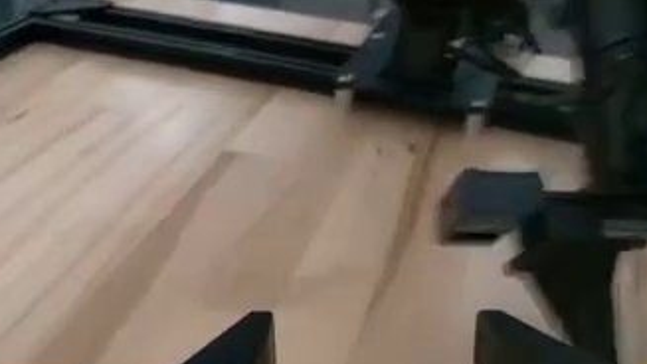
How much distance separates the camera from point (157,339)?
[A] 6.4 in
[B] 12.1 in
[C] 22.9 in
[B]
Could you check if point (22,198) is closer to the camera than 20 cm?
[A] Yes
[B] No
[B]
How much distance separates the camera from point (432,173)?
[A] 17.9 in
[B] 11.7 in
[A]
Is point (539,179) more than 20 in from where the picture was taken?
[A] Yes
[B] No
[B]
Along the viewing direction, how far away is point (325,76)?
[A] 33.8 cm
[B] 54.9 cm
[B]
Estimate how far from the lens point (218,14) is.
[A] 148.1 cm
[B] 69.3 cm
[B]
